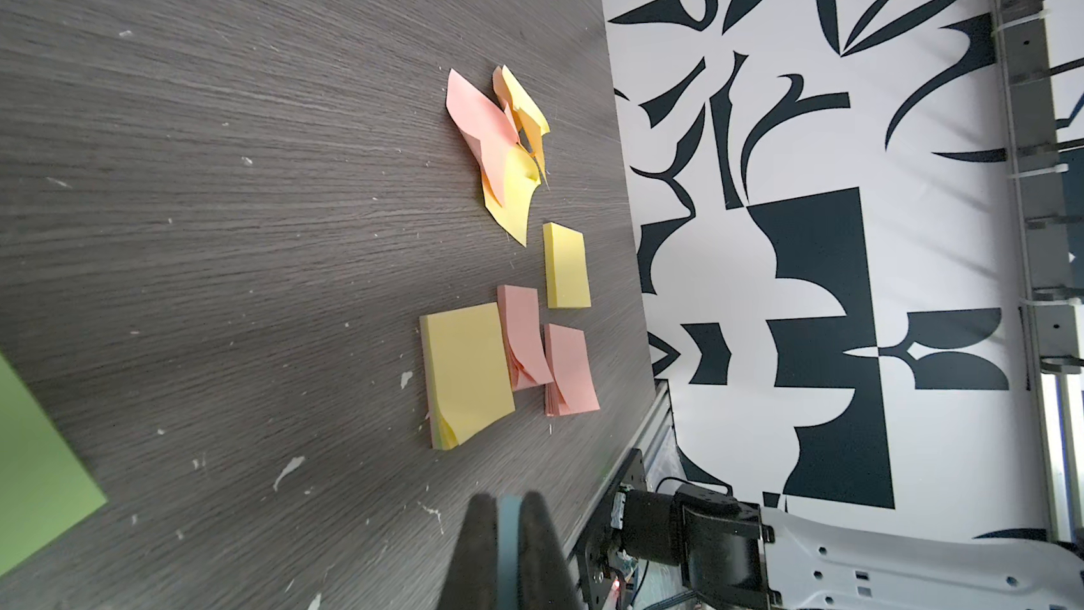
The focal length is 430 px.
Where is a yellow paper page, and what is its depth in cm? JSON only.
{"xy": [562, 240], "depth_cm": 42.7}
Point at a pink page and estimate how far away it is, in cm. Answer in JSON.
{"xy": [515, 299], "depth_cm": 34.5}
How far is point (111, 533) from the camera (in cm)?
13.5
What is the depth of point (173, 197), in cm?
15.8
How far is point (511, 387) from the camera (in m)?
0.326
